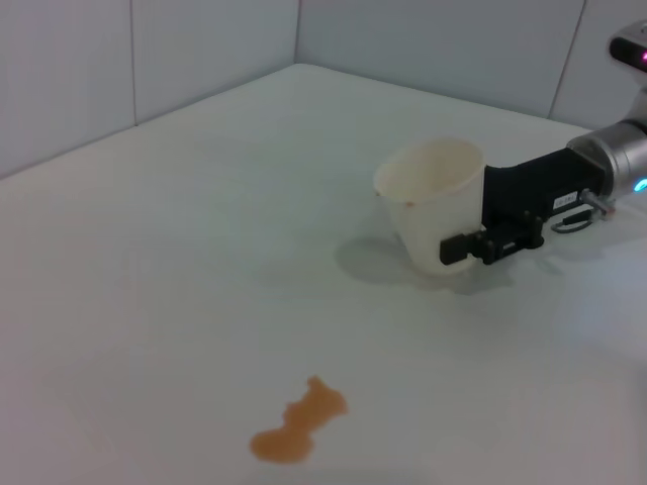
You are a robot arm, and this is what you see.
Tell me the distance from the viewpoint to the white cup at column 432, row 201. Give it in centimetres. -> 41.4
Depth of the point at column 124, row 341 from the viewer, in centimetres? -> 36.6
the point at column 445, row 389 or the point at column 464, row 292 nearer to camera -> point at column 445, row 389
